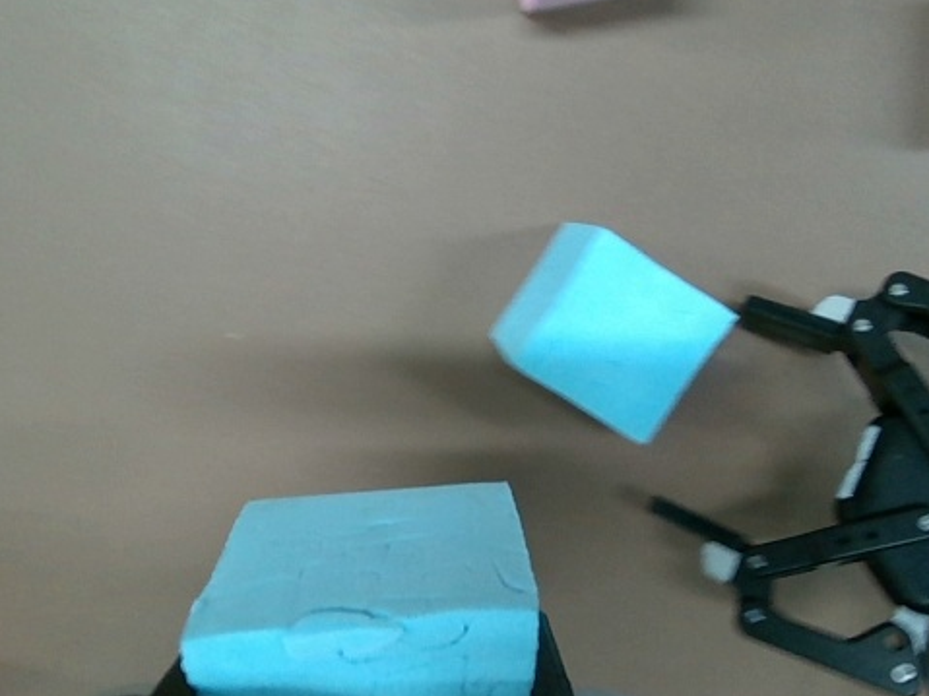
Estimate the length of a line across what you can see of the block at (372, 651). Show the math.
Real size ≈ 5.8 cm
Edge pixels: (181, 651), (536, 651)
Apparent size = 536 − 181 = 355 px
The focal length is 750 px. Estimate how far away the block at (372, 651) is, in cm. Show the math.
Depth = focal length × real size / apparent size = 750 × 5.8 / 355 = 12.3 cm
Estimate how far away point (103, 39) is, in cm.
29.9
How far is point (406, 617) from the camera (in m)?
0.12
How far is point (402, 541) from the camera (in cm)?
15.0
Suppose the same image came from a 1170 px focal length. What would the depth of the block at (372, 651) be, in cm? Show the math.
Depth = focal length × real size / apparent size = 1170 × 5.8 / 355 = 19.1 cm
